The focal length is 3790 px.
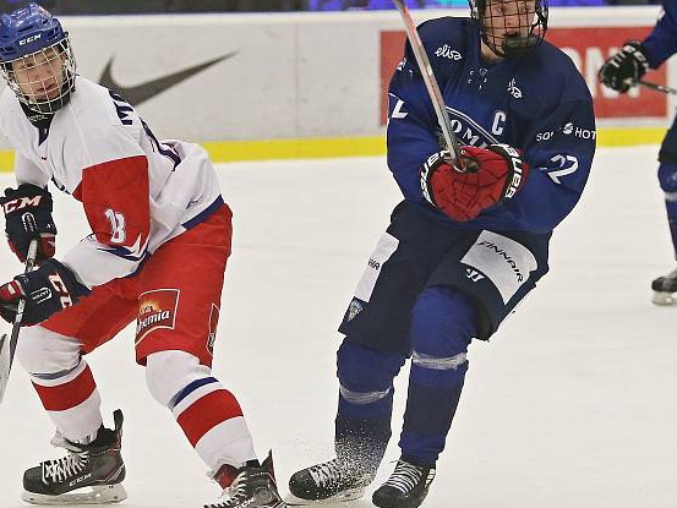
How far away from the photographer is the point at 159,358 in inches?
247

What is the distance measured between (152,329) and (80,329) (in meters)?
0.47

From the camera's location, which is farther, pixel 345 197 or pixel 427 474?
pixel 345 197

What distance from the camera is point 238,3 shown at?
18.9 metres

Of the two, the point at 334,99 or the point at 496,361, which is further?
the point at 334,99

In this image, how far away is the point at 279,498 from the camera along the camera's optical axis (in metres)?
6.32

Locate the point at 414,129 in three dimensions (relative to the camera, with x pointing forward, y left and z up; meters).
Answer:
(6.79, -0.14, 0.22)

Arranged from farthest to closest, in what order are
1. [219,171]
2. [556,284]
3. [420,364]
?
[219,171] → [556,284] → [420,364]

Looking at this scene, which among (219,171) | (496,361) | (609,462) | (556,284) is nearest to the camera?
(609,462)

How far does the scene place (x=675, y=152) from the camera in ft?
37.5

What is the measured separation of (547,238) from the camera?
22.7 ft

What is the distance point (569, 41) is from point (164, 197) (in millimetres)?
12454

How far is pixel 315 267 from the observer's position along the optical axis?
41.5ft

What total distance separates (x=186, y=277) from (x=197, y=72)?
11.3 meters

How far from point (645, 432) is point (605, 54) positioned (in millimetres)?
11167

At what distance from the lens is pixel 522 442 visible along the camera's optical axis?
797cm

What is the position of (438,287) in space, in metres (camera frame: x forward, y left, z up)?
(6.52, -0.17, -0.06)

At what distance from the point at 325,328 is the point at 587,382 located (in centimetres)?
159

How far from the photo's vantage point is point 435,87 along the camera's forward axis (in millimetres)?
6533

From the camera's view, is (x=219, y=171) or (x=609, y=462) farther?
(x=219, y=171)

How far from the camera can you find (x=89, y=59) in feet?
57.1

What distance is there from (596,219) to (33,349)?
8014mm

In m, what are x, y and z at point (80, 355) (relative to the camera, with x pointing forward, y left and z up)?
(6.89, 0.47, -0.18)
